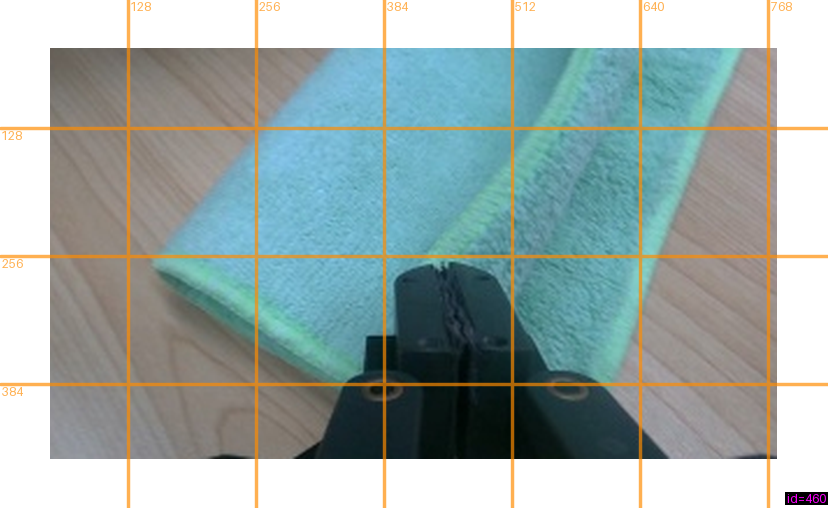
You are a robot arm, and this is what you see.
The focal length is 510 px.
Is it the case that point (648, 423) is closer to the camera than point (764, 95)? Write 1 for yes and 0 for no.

1

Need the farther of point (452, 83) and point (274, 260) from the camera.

Point (452, 83).

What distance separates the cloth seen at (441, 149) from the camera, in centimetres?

16.1 centimeters.

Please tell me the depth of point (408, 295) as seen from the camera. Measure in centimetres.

9.2 centimeters.

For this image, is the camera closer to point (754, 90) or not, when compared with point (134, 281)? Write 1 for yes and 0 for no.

0

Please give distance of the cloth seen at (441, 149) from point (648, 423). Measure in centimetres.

9.8 centimeters.

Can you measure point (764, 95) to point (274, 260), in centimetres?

17.7 centimeters.

